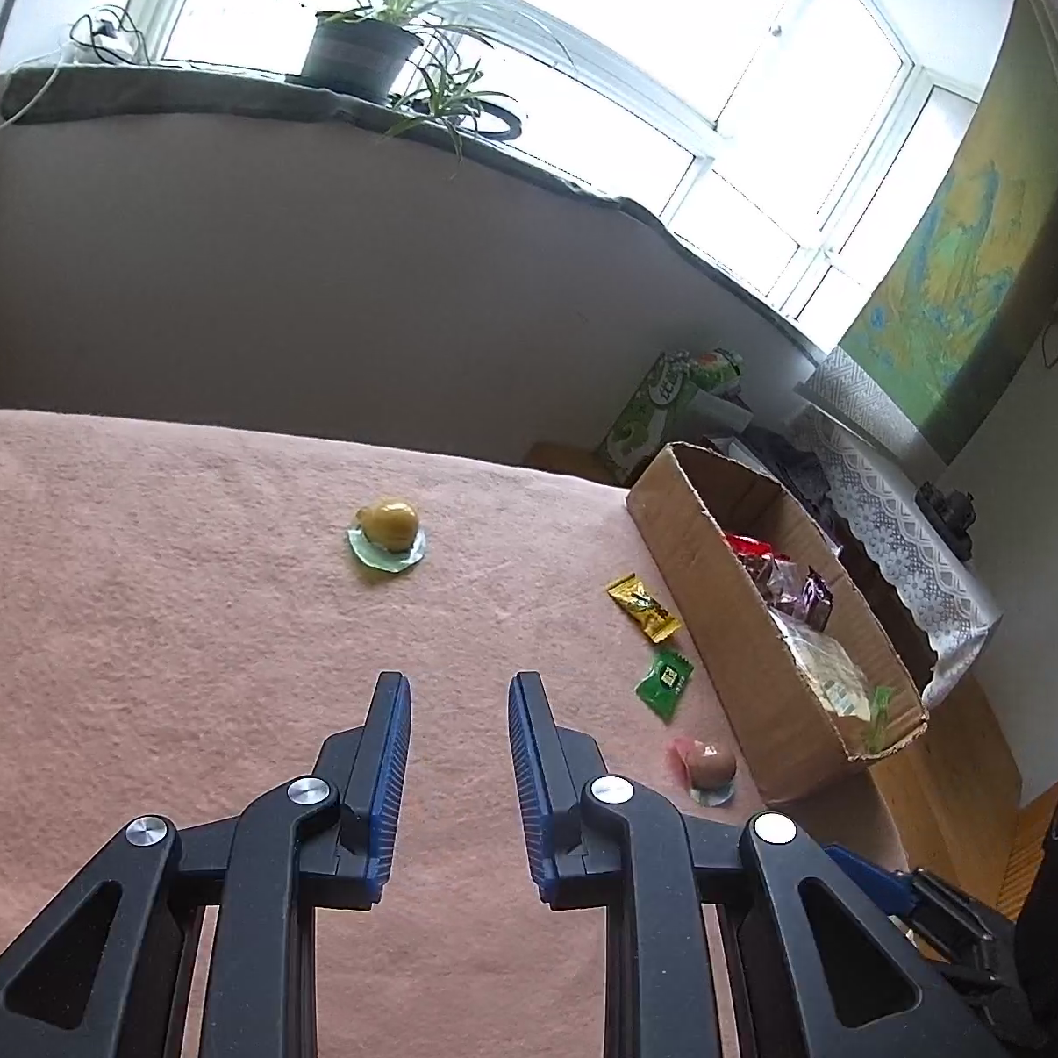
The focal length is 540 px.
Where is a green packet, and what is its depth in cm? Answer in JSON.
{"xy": [667, 680], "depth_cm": 27.5}
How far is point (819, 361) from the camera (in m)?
0.966
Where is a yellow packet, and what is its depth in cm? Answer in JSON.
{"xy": [656, 625], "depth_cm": 30.3}
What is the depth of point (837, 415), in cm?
107.6
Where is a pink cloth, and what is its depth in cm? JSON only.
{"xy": [38, 632], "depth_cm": 15.8}
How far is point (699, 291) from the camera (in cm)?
77.6
